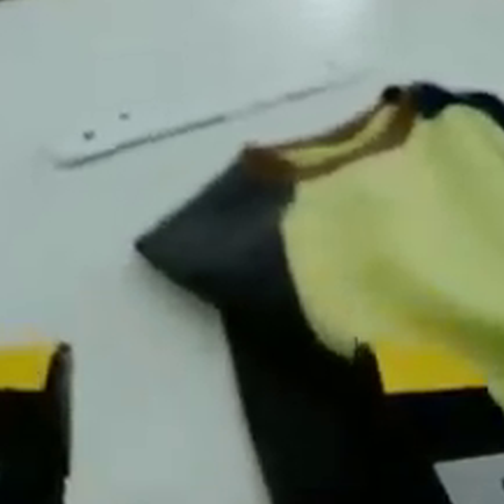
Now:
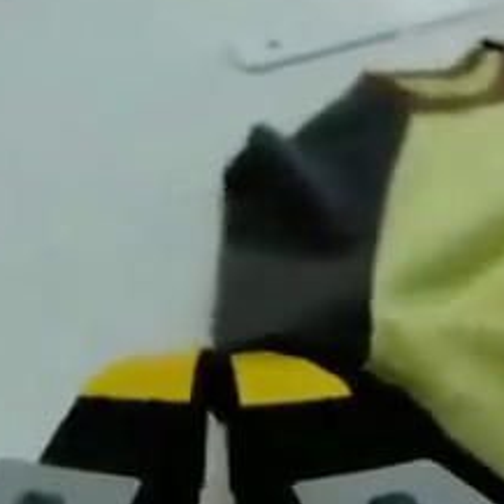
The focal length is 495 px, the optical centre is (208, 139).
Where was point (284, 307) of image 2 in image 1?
hidden
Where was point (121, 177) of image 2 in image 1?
out of view
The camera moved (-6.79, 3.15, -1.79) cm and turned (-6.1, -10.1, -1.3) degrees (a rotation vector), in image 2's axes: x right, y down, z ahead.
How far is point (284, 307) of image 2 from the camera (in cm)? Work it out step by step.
Match in image 1: hidden, so can't triangulate
Estimated depth ≈ 17.3 cm
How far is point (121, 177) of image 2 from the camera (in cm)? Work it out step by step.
Match in image 1: out of view, so can't triangulate
Estimated depth ≈ 26.8 cm
